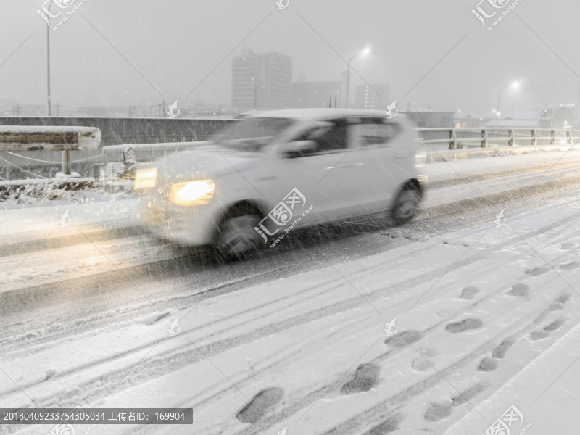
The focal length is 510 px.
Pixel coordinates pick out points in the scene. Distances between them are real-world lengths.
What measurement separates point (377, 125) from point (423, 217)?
2.09 m

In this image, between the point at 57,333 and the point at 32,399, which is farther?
the point at 57,333

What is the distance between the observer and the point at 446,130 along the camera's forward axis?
58.5ft

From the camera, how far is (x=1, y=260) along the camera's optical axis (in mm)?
5677

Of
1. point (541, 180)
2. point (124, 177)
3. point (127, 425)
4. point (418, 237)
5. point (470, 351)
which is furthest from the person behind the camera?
point (541, 180)

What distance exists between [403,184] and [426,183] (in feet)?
2.24

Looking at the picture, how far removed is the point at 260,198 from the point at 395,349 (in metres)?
2.70

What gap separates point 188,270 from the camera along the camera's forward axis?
552 cm

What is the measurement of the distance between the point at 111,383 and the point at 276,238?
351cm

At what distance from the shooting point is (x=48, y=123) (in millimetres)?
13465

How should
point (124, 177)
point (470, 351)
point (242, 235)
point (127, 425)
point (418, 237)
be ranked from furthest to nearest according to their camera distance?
point (124, 177), point (418, 237), point (242, 235), point (470, 351), point (127, 425)

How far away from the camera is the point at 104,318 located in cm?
418

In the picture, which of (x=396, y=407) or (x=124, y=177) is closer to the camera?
(x=396, y=407)

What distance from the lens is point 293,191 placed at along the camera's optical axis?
615 centimetres

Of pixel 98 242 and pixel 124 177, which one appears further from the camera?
pixel 124 177

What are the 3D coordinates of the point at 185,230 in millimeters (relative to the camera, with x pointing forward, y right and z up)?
(5657, -1162, -150)

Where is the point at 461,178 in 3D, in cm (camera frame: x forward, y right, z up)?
(1372, 461, 104)

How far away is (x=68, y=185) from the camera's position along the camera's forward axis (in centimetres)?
920

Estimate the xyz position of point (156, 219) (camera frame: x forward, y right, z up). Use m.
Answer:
(5.91, -1.56, -0.02)

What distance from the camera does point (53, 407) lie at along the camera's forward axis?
2959 millimetres

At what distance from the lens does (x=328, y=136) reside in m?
6.52

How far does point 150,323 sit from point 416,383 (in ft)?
6.98

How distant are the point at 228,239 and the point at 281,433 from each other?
10.5 feet
